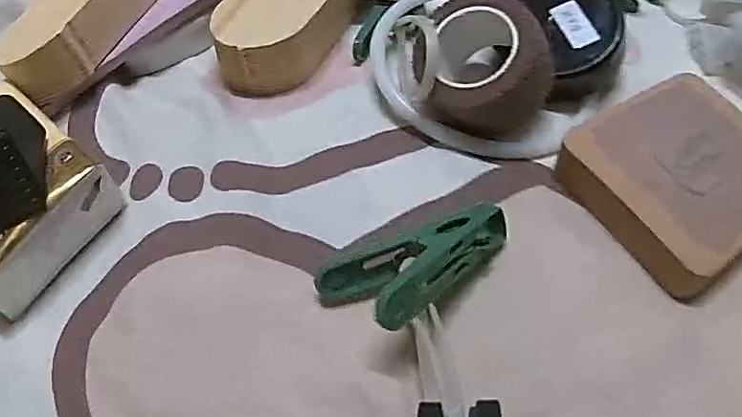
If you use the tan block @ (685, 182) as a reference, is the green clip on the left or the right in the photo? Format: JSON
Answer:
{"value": "left"}
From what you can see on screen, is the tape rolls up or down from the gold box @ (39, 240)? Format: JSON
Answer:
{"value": "up"}
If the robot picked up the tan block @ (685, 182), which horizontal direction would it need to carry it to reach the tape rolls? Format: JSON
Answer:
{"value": "left"}
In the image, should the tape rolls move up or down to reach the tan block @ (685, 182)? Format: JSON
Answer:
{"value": "down"}
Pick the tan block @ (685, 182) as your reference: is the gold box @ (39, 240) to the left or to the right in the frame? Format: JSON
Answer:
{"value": "left"}
